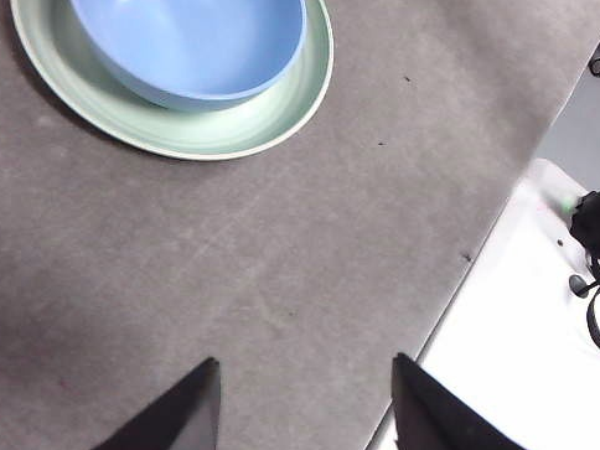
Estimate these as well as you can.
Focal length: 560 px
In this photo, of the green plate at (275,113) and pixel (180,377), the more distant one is the green plate at (275,113).
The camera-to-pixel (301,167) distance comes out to 39.1 cm.
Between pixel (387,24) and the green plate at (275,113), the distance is 17.4 cm.
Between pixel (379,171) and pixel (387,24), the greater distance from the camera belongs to pixel (387,24).
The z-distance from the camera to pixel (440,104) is 48.2 cm.
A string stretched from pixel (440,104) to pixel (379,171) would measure 10.8 cm.
